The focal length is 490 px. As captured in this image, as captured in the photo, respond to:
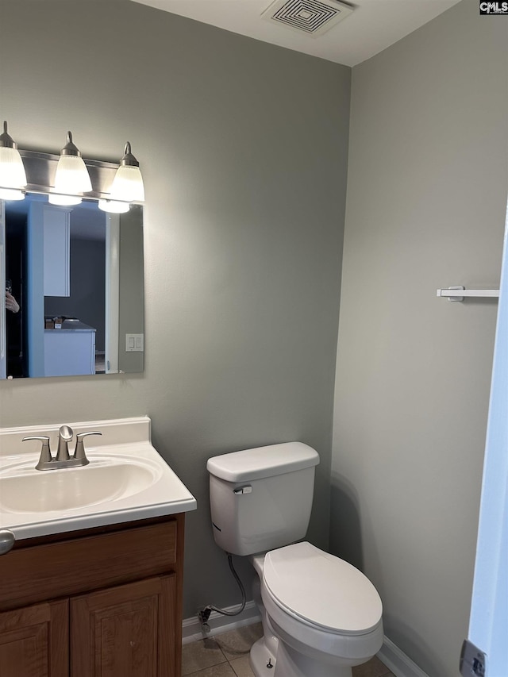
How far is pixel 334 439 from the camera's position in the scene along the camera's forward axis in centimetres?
232

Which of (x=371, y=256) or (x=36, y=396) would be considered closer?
(x=36, y=396)

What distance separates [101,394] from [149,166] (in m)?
0.86

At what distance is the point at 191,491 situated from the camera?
2.01 meters

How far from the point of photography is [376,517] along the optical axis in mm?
2061

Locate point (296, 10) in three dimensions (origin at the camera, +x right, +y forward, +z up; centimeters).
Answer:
(15, 170, 114)

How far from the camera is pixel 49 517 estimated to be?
126 cm

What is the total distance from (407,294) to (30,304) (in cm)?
137

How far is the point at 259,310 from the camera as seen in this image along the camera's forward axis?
6.85 feet

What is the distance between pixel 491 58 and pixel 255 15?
0.82 m

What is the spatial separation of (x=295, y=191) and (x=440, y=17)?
791 millimetres

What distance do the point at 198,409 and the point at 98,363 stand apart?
17.6 inches

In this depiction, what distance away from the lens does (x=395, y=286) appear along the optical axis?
1949 millimetres

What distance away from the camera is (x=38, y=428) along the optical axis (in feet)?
5.53

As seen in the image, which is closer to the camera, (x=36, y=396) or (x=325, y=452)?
(x=36, y=396)

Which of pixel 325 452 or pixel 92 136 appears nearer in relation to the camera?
pixel 92 136

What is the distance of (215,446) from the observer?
205cm

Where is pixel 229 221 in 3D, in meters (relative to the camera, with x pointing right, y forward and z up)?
(-0.10, 1.98, 0.47)

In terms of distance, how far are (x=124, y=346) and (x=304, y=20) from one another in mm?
1354

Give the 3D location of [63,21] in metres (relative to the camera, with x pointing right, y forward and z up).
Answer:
(-0.63, 1.62, 1.05)

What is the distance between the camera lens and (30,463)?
63.2 inches
